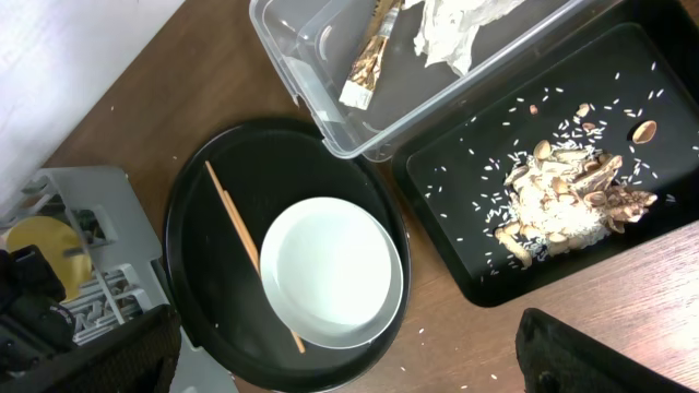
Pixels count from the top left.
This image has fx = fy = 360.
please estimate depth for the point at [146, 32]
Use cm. 50.5 centimetres.
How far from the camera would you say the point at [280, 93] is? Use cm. 45.3 centimetres.
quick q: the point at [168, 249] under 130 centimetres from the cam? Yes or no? Yes.
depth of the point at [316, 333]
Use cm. 45.3 centimetres.
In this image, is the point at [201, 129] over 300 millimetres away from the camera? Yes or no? Yes.
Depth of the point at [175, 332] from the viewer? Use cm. 9.4 centimetres.
